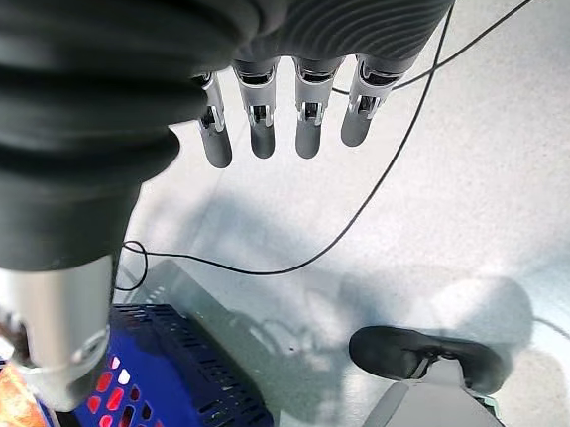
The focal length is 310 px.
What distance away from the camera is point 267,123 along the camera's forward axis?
0.164 m

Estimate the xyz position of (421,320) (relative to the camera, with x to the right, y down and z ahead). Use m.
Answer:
(0.213, 0.167, 0.484)

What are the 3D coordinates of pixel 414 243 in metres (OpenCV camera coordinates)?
(0.212, 0.050, 0.513)

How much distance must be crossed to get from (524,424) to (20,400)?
2.169 feet

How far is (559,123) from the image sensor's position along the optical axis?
461 millimetres

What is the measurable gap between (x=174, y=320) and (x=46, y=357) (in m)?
0.582

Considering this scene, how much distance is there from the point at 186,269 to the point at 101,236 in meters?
0.708

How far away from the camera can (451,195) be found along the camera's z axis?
504 mm

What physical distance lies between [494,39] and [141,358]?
730 mm

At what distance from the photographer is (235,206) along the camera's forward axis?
27.49 inches

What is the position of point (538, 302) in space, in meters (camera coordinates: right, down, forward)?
(0.345, 0.122, 0.427)

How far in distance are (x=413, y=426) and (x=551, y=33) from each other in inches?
23.52

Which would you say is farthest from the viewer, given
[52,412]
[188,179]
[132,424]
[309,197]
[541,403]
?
[188,179]

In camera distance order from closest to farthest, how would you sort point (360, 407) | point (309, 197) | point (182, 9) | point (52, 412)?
point (182, 9) → point (52, 412) → point (360, 407) → point (309, 197)

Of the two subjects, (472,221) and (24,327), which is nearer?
(24,327)

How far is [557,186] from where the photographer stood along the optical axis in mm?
445

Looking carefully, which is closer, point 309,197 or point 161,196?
point 309,197

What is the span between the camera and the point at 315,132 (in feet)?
0.587

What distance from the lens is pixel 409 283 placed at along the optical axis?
503mm

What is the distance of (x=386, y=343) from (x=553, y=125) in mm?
399

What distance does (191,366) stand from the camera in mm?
482

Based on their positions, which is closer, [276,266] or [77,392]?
[77,392]

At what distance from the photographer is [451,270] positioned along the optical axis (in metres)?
0.481
